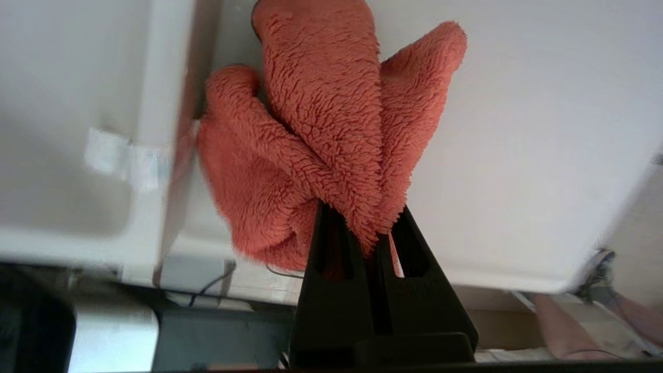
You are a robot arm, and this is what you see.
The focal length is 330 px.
I'm trying to figure out if the spot at (x=61, y=338) or the spot at (x=449, y=267) is closer to the camera. Which?
Answer:
The spot at (x=61, y=338)
Estimate the camera's range to the spot at (x=416, y=189). No need to be exact. Spell it out.
Answer:
Twenty-five centimetres
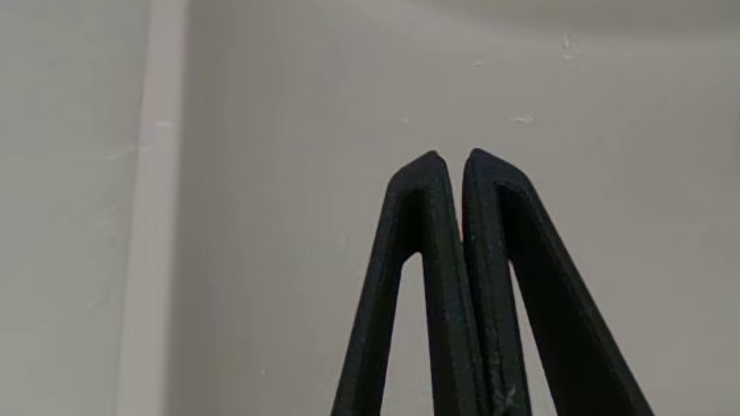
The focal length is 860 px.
I'm trying to figure out if the spot at (x=246, y=414) or the spot at (x=682, y=270) is closer to the camera. Which?
Answer:
The spot at (x=246, y=414)
Estimate the camera's range to the spot at (x=29, y=341). No need to be exact. Spell it out.
Answer:
Thirty-one centimetres
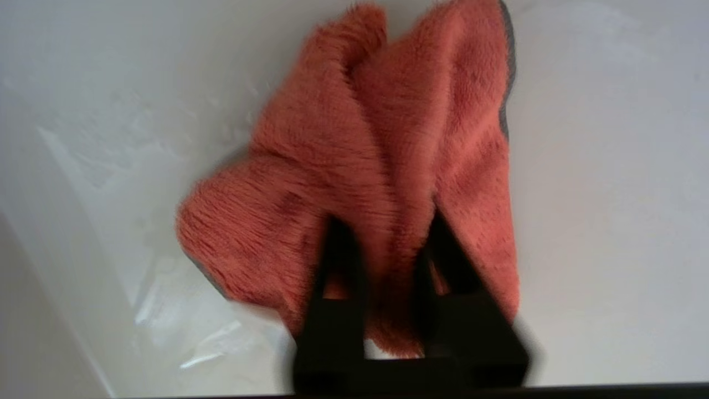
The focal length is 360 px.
Estimate the camera's range to the spot at (x=584, y=101). No need to be exact. Spell it out.
Answer:
Seventeen centimetres
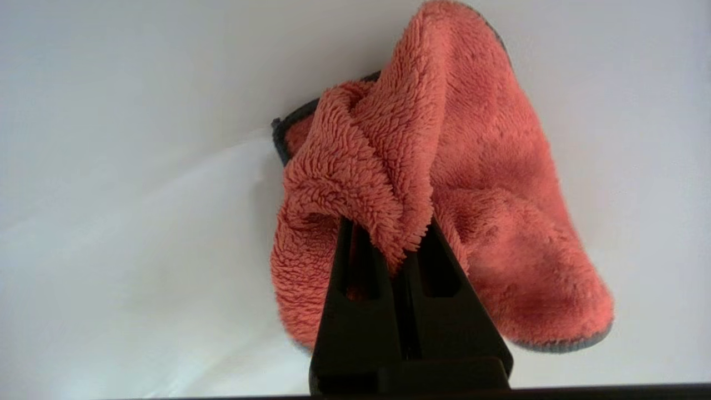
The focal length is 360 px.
Estimate the camera's range to the spot at (x=469, y=228). No need to be exact. Spell it out.
Answer:
Fourteen centimetres
